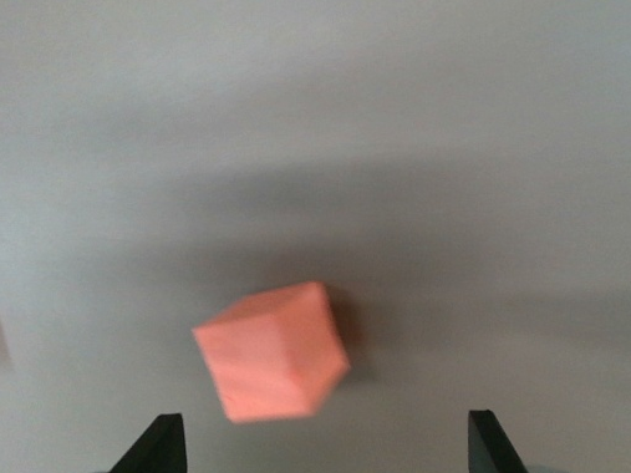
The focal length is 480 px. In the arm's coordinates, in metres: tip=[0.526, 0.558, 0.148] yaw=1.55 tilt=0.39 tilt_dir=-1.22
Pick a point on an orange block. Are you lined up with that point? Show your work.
Orange block: at (271, 350)
Going straight down, the gripper lands at: (427, 279)
Error right in the image ≈ -0.066 m
Error up in the image ≈ -0.021 m
Image right, in the arm's axes = (cos(yaw), sin(yaw)) = (cos(1.55), sin(1.55)) = (0.021, 1.000)
Image up, in the arm's axes = (-sin(yaw), cos(yaw)) = (-1.000, 0.021)
Move = error right × image right + error up × image up = -0.066 × (0.021, 1.000) + (-0.021) × (-1.000, 0.021) = (0.020, -0.066) m
Target = tip + move = (0.526, 0.558) + (0.020, -0.066) = (0.546, 0.492) m
Distance to move = √(0.020² + (-0.066)²) = 0.069 m
Lined up (within 0.02 m)? 0.069 ≥ 0.02, so no
